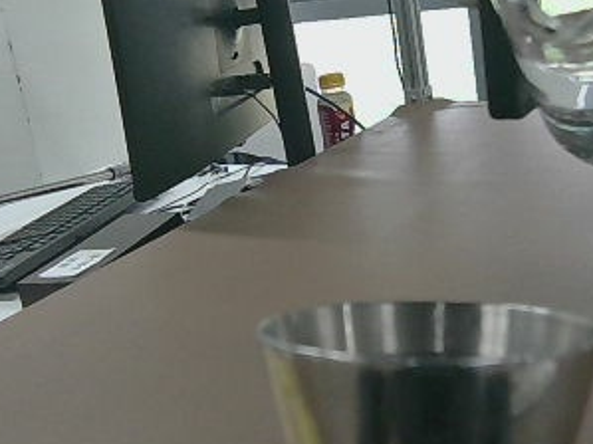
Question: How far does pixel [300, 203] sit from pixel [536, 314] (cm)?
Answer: Just about 86.2 cm.

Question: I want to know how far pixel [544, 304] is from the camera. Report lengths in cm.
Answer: 64.7 cm from the camera.

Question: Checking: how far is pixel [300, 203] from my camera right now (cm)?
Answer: Around 99.6 cm.

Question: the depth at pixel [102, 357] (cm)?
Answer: About 68.9 cm.

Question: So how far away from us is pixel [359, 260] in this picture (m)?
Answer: Maybe 0.795 m.

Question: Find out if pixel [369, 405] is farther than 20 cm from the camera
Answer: nope

